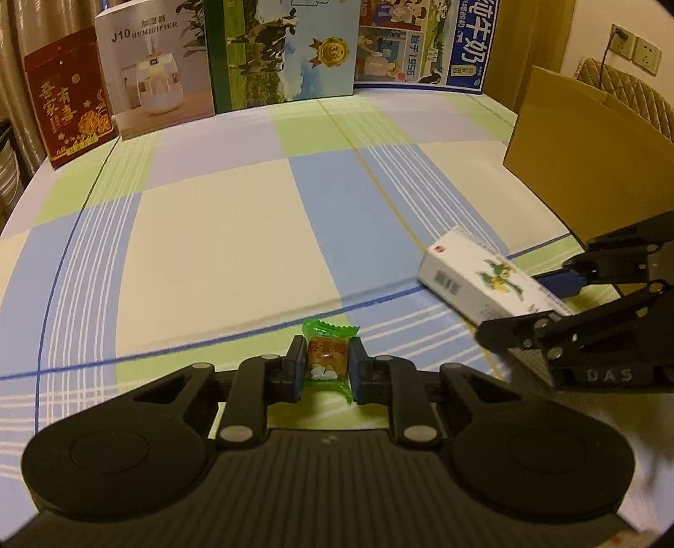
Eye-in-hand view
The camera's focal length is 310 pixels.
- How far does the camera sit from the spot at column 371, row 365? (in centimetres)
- 10.5 centimetres
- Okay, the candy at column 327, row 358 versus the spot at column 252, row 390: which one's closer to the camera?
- the spot at column 252, row 390
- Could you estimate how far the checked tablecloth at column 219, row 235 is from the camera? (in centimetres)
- 22.2 centimetres
